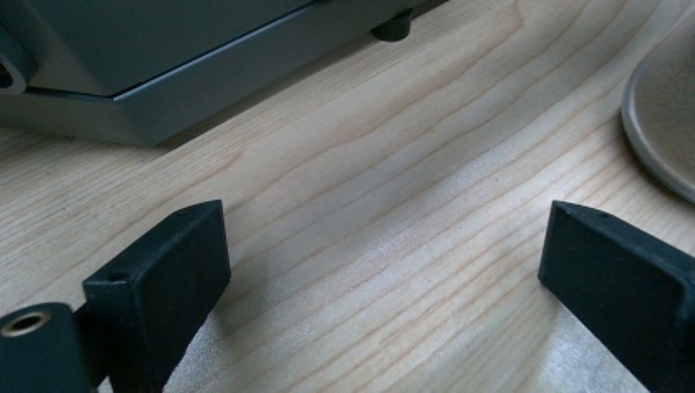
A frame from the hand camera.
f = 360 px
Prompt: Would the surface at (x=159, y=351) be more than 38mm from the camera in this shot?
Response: yes

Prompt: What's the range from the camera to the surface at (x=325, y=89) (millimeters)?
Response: about 195mm

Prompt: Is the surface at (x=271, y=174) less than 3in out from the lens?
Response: no

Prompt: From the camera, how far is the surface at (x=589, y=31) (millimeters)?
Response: about 220mm

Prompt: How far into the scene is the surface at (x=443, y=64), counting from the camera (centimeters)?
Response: about 20.6cm

